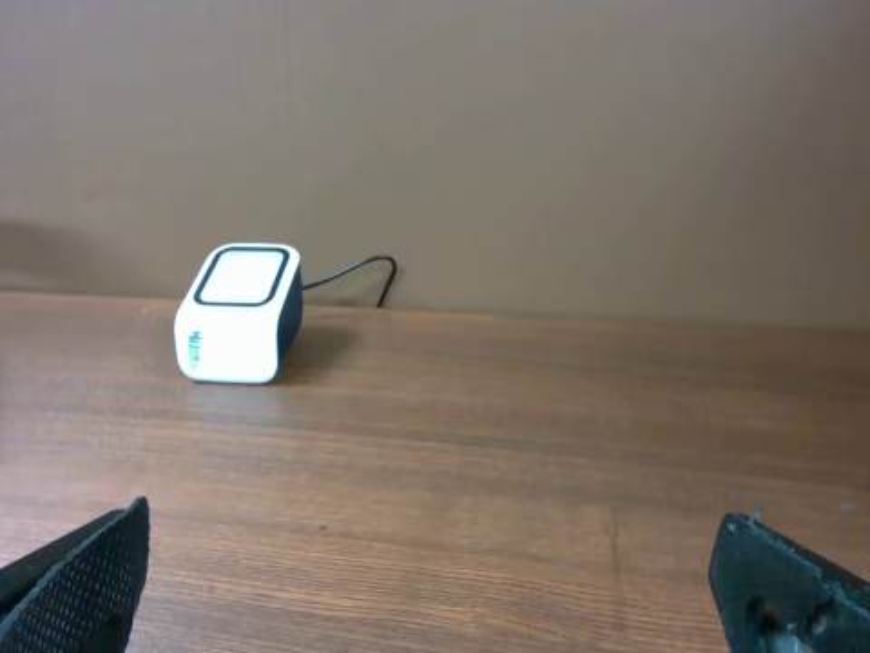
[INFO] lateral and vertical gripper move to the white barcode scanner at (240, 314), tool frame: left by 16 cm; down by 12 cm
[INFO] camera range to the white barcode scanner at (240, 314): 49 cm
